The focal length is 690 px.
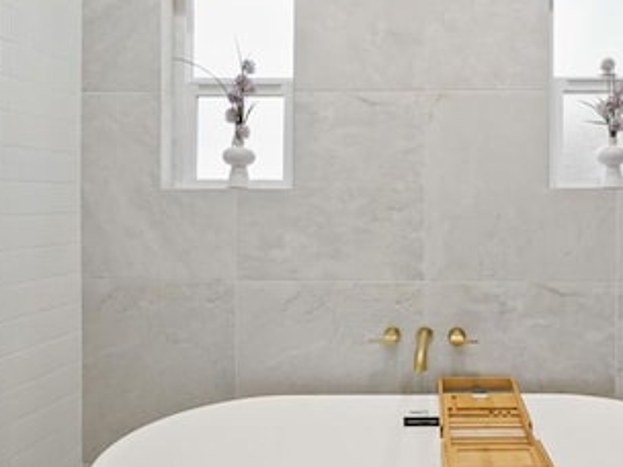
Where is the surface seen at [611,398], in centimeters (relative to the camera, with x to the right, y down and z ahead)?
(100, 55, 224)

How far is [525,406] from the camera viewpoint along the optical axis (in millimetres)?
2151

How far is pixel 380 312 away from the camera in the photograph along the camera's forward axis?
7.74ft

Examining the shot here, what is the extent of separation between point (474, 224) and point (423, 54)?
0.60 meters

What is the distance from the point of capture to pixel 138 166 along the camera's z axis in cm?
247

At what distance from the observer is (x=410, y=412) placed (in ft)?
7.30

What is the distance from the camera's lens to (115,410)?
254cm

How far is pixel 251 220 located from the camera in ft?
7.93

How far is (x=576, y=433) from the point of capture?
213 cm

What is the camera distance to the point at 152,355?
2496 millimetres

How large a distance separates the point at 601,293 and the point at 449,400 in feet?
2.04

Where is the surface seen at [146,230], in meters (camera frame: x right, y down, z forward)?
(-0.55, -0.02, 2.47)

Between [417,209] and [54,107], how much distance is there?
1.21m

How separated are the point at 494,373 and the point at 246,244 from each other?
3.11 ft

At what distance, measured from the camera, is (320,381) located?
241cm

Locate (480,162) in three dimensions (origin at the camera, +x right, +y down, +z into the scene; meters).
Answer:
(0.57, -0.24, 2.27)

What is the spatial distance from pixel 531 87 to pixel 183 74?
124cm

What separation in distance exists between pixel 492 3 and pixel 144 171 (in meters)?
1.31
